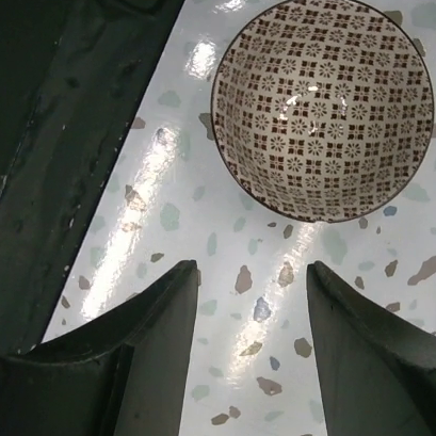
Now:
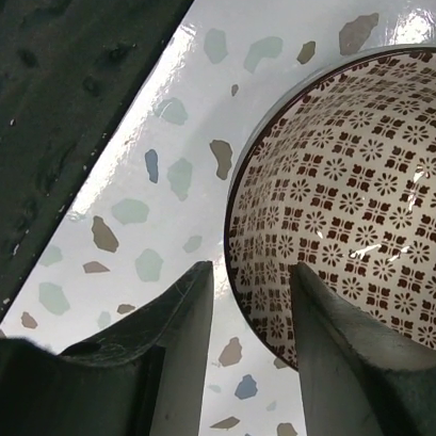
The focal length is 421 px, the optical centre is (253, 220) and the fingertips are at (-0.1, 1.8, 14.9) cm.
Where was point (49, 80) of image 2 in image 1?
[87, 94]
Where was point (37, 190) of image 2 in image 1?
[84, 172]
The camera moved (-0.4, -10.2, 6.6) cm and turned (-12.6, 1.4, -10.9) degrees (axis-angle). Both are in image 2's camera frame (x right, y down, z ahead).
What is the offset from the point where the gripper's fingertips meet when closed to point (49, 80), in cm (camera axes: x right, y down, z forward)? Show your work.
In image 1: (87, 94)
Lens distortion: small
Without the rotation = (87, 94) rotated by (12.6, -1.4, 10.9) degrees = (96, -53)
Shift in y = -53 - 80 = -133 px
Pixels from centre = -53 - 220 = -273 px
Depth = (focal length * move down - pixels from centre * move ahead) / shift = (421 * (-10.2) - (-273) * 6.6) / (-133) = (-4294.2 - (-1801.8)) / (-133) = -2492.4 / (-133) = 18.7 cm
Right of the camera: about -9.2 cm
Down from the camera: about -6.3 cm
Offset = (right, down, depth) - fingertips = (-9.2, -6.3, 18.7) - (-0.1, 1.8, 14.9) = (-9.1, -8.1, 3.8) cm
Between the fingers? no
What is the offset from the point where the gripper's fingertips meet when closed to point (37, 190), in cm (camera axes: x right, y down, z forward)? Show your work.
In image 1: (84, 172)
Lens distortion: small
Without the rotation = (84, 172) rotated by (12.6, -1.4, 10.9) degrees = (84, 38)
Shift in y = 38 - 190 = -152 px
Pixels from centre = 38 - 220 = -182 px
Depth = (focal length * move down - pixels from centre * move ahead) / shift = (421 * (-10.2) - (-182) * 6.6) / (-152) = (-4294.2 - (-1201.2)) / (-152) = -3093 / (-152) = 20.3 cm
Right of the camera = (x - centre x) * depth / focal length = (37 - 253) * 20.3 / 421 = -10.4 cm
Down from the camera = (y - centre y) * depth / focal length = (190 - 220) * 20.3 / 421 = -1.4 cm
Offset = (right, down, depth) - fingertips = (-10.4, -1.4, 20.3) - (-0.1, 1.8, 14.9) = (-10.3, -3.2, 5.4) cm
Between the fingers? no
